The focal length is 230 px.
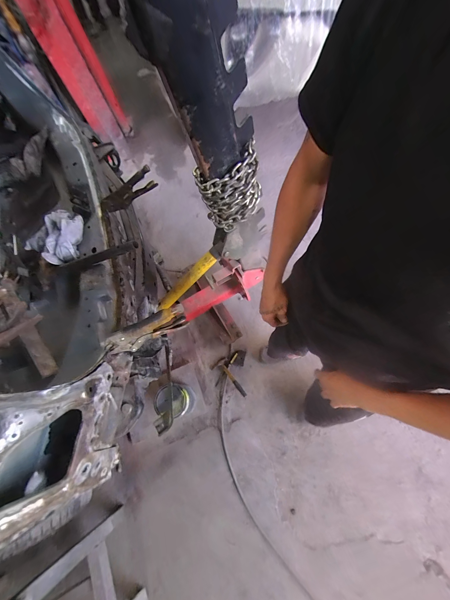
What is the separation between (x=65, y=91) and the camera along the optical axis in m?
1.533

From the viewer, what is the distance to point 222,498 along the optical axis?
1047 millimetres

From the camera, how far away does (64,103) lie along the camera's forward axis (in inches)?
59.33

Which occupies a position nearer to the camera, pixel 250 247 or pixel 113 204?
pixel 113 204

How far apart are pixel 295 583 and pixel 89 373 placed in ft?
4.120

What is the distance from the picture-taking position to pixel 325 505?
3.315ft

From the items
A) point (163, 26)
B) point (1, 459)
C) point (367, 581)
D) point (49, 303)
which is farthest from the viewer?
point (367, 581)

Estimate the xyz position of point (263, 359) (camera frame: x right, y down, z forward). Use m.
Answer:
(0.215, 0.340, 1.277)

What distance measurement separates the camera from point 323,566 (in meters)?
0.923

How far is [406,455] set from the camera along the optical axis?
41.71 inches

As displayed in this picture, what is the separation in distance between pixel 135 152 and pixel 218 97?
5.573ft

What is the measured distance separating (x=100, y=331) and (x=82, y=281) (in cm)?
16.8

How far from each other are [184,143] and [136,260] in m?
1.595

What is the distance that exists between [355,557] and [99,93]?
9.823 feet

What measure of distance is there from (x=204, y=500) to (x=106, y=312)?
3.454 ft

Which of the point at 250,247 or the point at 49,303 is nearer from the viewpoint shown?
the point at 49,303

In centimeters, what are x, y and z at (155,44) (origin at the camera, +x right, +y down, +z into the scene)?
(-12.2, -44.9, 42.9)

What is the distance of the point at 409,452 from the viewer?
1.061 meters

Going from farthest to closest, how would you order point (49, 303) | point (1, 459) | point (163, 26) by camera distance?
point (49, 303), point (163, 26), point (1, 459)

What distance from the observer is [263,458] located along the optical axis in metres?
1.098

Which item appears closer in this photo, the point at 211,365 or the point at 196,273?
the point at 196,273

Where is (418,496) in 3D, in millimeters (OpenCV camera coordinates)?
(868, 889, 994)

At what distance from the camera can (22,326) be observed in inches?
10.44
